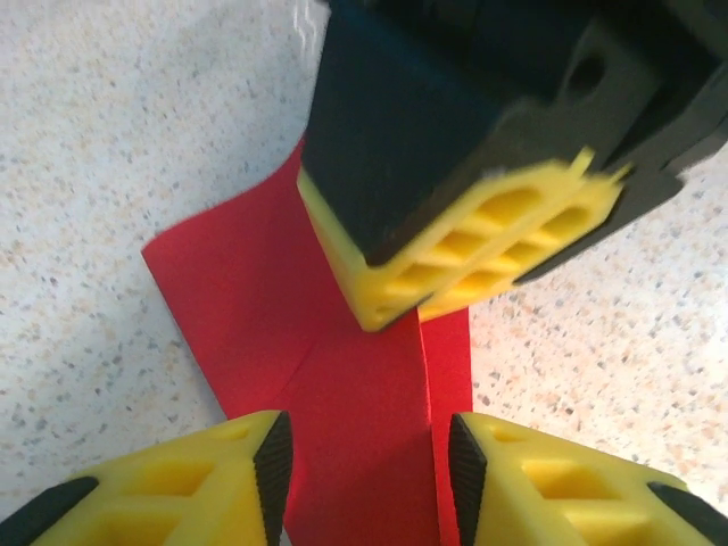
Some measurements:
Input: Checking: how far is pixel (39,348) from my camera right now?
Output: 0.160 meters.
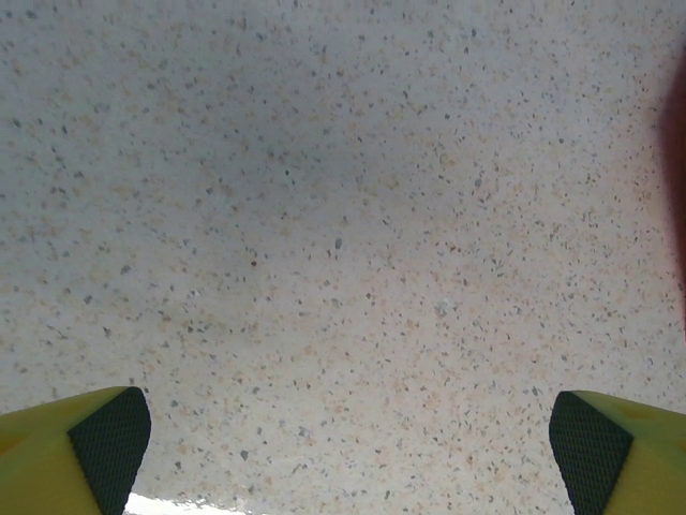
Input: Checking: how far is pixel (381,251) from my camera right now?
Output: 0.209 meters.
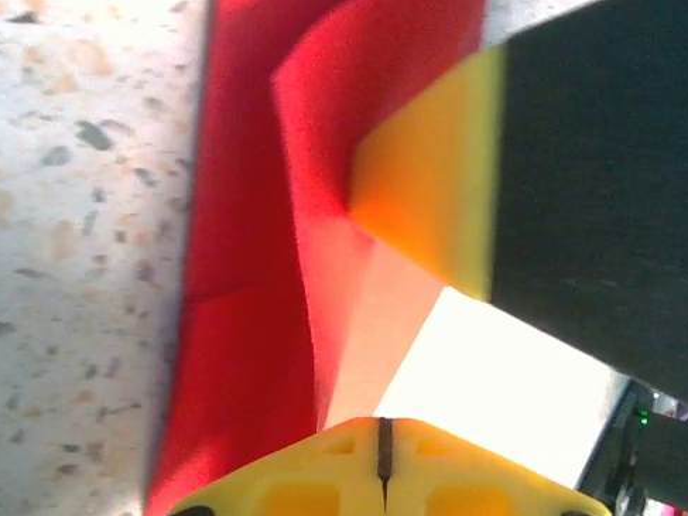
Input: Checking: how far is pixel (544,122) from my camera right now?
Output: 0.069 meters.
